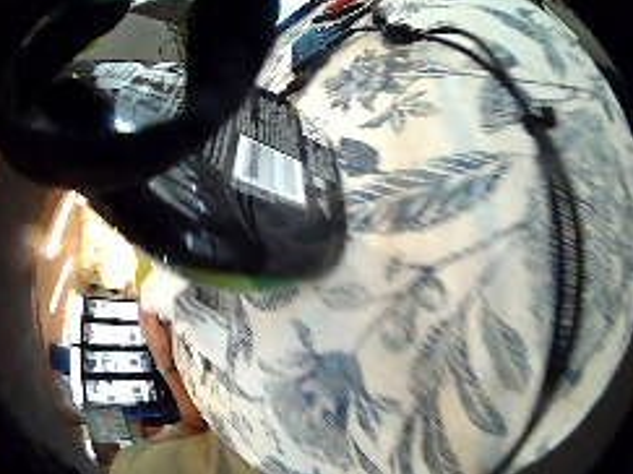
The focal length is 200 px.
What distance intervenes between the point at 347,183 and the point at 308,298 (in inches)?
2.78

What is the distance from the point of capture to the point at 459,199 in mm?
72

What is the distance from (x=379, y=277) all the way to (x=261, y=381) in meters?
0.119

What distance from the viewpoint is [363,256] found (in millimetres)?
96

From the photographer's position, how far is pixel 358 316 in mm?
90

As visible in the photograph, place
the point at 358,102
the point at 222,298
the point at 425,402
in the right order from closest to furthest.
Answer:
the point at 425,402
the point at 358,102
the point at 222,298

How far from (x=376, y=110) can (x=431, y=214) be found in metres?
0.077

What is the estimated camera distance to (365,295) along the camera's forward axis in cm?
9.0

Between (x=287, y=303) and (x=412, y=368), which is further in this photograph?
(x=287, y=303)

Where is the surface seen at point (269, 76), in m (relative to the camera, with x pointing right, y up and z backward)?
(-0.067, 0.245, -0.243)

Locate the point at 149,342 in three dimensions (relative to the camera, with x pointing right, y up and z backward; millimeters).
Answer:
(-338, -207, -279)

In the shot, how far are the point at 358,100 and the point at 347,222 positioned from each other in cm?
9.1

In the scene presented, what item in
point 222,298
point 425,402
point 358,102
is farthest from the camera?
point 222,298

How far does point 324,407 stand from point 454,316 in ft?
0.282

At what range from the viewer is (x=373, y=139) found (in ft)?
0.351

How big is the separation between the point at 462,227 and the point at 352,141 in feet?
0.266

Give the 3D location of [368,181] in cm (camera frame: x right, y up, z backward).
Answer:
(2.8, 3.1, -10.4)

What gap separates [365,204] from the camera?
0.102 meters

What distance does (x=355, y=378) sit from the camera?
8.2cm

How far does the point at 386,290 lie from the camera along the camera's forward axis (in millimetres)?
85

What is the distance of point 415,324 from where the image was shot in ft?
0.239

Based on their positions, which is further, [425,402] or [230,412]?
[230,412]

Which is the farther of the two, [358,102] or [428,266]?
[358,102]
